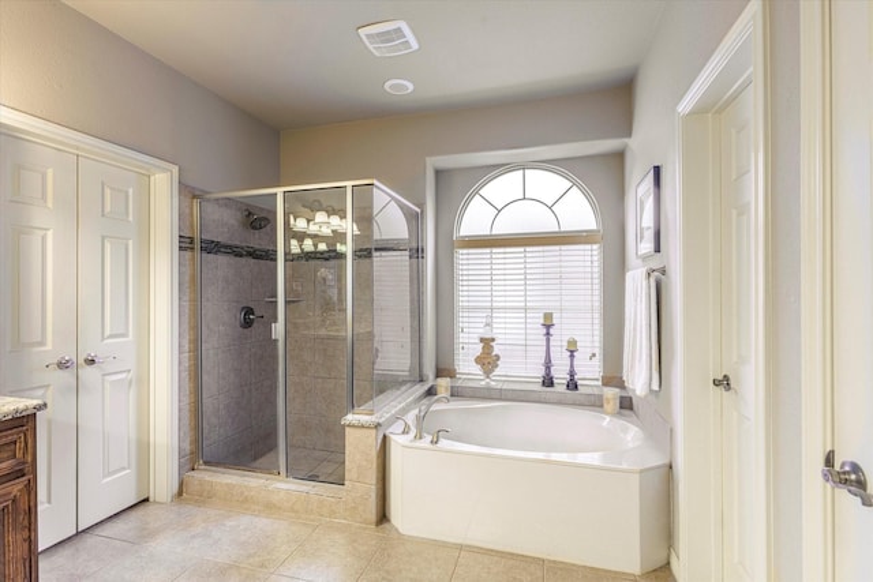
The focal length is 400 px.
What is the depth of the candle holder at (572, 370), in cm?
294.7
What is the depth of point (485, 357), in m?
3.156
